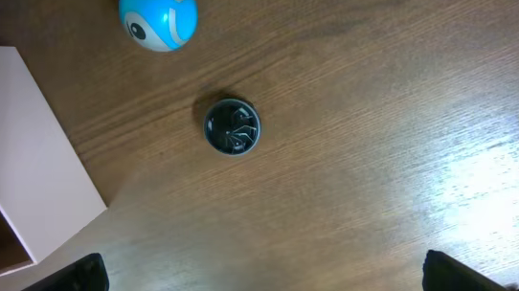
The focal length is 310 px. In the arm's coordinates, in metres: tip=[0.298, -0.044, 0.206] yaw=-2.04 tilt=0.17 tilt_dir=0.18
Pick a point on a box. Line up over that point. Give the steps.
Box: at (9, 137)
Going straight down, the gripper lands at: (281, 129)
Gap right in the picture ≈ -0.228 m
Gap up in the picture ≈ 0.000 m
Picture right, in the arm's axes = (cos(yaw), sin(yaw)) = (cos(-2.04), sin(-2.04)) = (-0.452, -0.892)
Picture up, in the arm's axes = (-sin(yaw), cos(yaw)) = (0.892, -0.452)
Move = gap right × picture right + gap up × picture up = -0.228 × (-0.452, -0.892) + 0.000 × (0.892, -0.452) = (0.103, 0.203) m
New position = tip + move = (0.298, -0.044) + (0.103, 0.203) = (0.401, 0.159) m
Distance to move = √(0.103² + 0.203²) = 0.228 m
Already lined up (within 0.02 m)? 0.228 ≥ 0.02, so no
